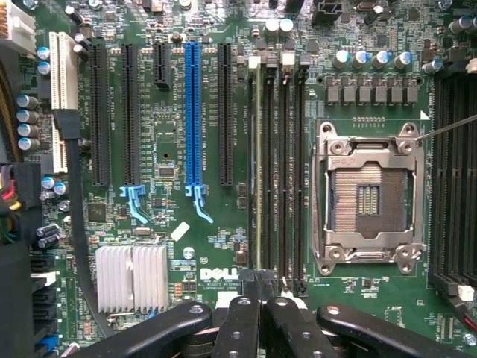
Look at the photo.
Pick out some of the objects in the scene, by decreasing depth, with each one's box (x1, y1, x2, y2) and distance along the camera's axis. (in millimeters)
- green computer motherboard: [19, 0, 477, 355], 196 mm
- silver cylindrical capacitor: [36, 223, 60, 237], 195 mm
- black memory slot: [218, 43, 233, 186], 189 mm
- silver cylindrical capacitor: [37, 234, 60, 249], 188 mm
- silver cylindrical capacitor: [422, 59, 443, 74], 188 mm
- silver cylindrical capacitor: [394, 51, 412, 70], 187 mm
- silver cylindrical capacitor: [332, 50, 350, 69], 187 mm
- silver cylindrical capacitor: [18, 138, 40, 151], 187 mm
- silver cylindrical capacitor: [372, 51, 389, 69], 187 mm
- silver cylindrical capacitor: [351, 50, 370, 69], 187 mm
- silver cylindrical capacitor: [17, 123, 39, 138], 186 mm
- silver cylindrical capacitor: [16, 110, 39, 124], 186 mm
- black expansion slot: [89, 44, 110, 187], 186 mm
- silver cylindrical capacitor: [264, 19, 279, 37], 186 mm
- silver cylindrical capacitor: [279, 19, 294, 37], 185 mm
- black memory slot: [121, 44, 140, 185], 185 mm
- black expansion slot: [153, 42, 171, 89], 184 mm
- silver cylindrical capacitor: [73, 44, 89, 62], 183 mm
- blue expansion slot: [185, 41, 213, 223], 182 mm
- silver cylindrical capacitor: [65, 6, 84, 26], 180 mm

